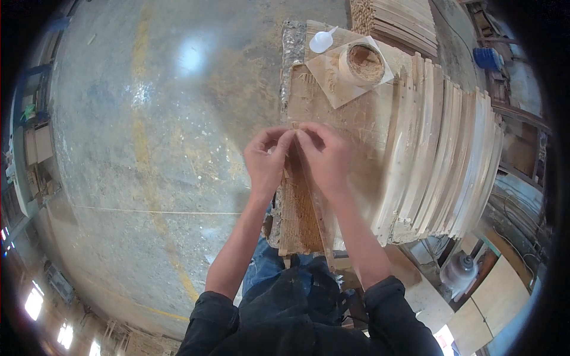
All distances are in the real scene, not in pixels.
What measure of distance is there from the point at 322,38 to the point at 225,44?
929mm

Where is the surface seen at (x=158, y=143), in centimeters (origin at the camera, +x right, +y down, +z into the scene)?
(-83.9, -30.6, 103.3)

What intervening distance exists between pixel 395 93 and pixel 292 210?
37.0cm

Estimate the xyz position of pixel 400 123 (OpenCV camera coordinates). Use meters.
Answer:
(0.272, -0.144, 0.325)

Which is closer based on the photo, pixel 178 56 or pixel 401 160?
pixel 401 160

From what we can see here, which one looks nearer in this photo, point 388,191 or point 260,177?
point 260,177

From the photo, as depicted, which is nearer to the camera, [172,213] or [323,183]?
[323,183]

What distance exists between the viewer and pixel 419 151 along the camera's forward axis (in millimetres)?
344

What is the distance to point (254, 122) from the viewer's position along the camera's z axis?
1014 millimetres

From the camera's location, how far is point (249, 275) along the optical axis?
525 millimetres

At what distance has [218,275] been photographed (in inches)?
12.45

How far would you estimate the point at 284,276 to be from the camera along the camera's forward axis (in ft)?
1.61

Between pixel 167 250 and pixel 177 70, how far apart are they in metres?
1.54

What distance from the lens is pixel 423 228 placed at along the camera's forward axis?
1.335 ft

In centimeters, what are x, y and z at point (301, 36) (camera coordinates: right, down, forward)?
(4.3, -30.0, 26.8)

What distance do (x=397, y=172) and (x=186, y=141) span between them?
1.14 metres

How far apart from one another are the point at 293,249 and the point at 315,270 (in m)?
0.13

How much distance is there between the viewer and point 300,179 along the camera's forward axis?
1.297 feet

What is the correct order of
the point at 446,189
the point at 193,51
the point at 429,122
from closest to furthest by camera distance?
the point at 429,122 → the point at 446,189 → the point at 193,51

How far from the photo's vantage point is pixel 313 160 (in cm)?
30.9

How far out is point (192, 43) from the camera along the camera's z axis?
782mm

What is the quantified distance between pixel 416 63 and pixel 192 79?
3.657 feet

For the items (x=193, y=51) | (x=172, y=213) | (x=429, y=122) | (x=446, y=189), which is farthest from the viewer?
(x=172, y=213)
